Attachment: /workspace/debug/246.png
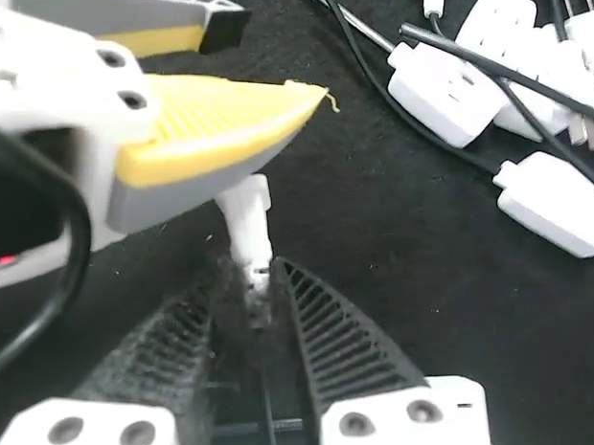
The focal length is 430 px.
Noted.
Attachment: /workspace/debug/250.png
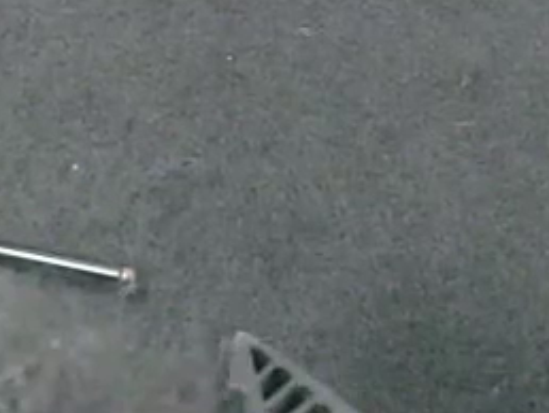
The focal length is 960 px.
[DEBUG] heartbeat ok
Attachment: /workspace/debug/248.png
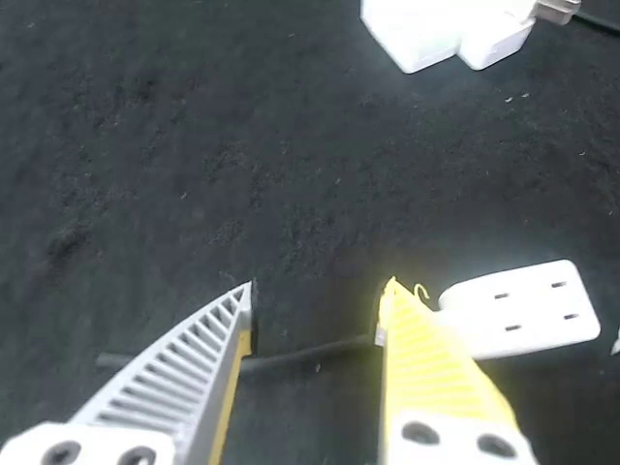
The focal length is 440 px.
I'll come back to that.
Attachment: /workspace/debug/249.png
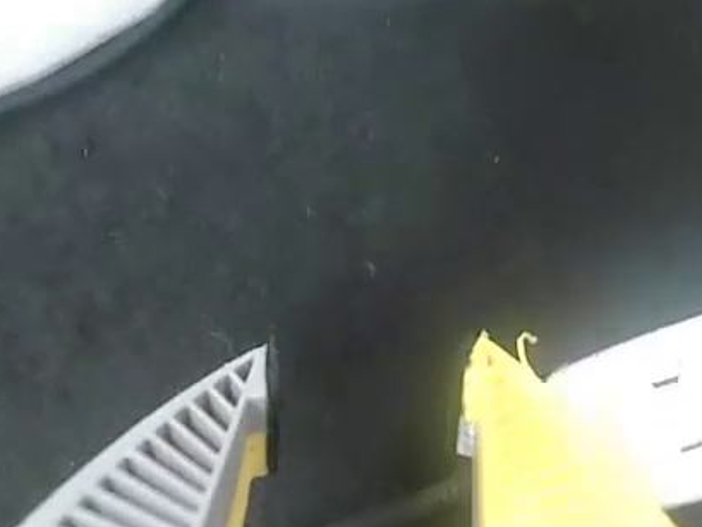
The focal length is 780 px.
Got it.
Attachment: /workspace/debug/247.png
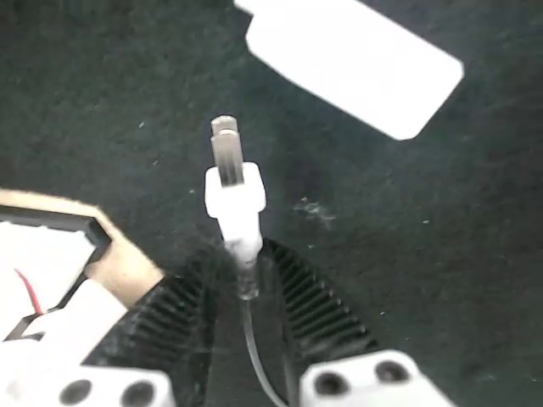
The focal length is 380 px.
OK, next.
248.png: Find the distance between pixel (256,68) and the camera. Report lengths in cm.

22.7 cm

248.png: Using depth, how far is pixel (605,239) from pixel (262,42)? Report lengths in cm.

18.7 cm

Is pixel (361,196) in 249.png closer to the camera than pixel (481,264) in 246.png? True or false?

true

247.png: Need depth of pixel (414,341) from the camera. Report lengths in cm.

17.3 cm

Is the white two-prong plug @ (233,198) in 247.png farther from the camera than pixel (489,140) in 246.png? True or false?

false

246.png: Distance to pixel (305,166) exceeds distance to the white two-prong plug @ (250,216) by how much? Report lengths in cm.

8.2 cm

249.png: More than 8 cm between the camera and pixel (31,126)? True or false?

true

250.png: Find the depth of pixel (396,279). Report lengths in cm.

21.0 cm

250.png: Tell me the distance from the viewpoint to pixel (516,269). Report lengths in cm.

21.1 cm

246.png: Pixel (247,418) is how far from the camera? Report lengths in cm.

18.4 cm

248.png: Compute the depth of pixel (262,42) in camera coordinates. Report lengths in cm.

23.3 cm

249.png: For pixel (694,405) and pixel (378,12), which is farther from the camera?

pixel (378,12)

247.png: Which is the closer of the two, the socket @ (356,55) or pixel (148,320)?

pixel (148,320)

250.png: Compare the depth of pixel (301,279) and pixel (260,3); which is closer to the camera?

pixel (301,279)

